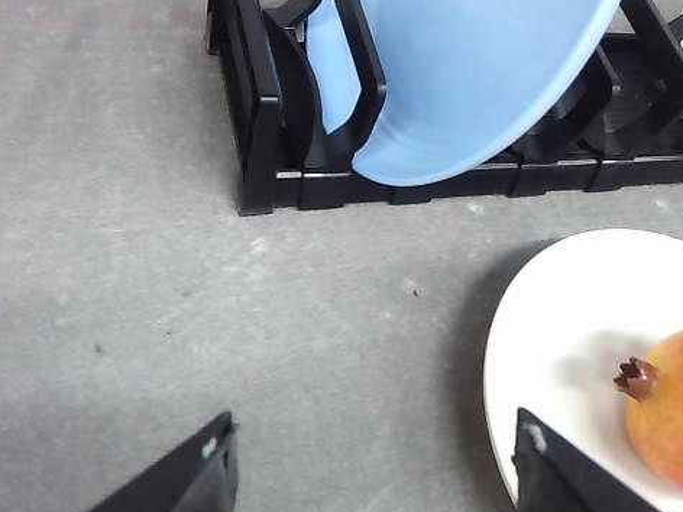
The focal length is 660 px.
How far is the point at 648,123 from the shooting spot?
376 millimetres

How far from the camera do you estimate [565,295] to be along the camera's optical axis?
333mm

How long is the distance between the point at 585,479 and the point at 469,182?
0.901 feet

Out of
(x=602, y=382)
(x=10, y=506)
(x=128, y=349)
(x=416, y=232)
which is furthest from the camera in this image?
(x=416, y=232)

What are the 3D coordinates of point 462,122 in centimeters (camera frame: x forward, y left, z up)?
(29.5, -5.4, 6.0)

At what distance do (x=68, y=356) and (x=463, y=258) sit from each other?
0.638ft

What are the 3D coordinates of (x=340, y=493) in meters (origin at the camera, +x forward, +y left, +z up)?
(0.269, 0.000, -0.098)

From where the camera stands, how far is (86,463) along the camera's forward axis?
0.255 metres

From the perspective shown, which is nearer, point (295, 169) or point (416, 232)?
point (295, 169)

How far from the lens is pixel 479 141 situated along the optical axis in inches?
10.72

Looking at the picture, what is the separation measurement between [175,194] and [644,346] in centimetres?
25.2

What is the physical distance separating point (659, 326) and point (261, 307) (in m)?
0.212

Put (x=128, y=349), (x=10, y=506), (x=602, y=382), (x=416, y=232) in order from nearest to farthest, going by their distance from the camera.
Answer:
(x=10, y=506)
(x=128, y=349)
(x=602, y=382)
(x=416, y=232)

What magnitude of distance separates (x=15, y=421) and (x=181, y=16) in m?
0.242

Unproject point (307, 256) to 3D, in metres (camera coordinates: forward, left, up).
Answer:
(0.325, 0.017, 0.000)

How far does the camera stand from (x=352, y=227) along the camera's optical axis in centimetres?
34.0

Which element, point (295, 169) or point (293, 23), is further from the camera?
point (293, 23)

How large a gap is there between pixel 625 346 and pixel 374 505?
0.159 metres

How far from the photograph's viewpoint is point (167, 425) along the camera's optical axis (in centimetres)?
26.8

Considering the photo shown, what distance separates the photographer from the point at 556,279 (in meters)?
0.331

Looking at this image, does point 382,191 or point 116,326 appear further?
point 382,191

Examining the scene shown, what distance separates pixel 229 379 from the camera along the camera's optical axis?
0.933ft

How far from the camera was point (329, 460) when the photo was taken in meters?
0.275
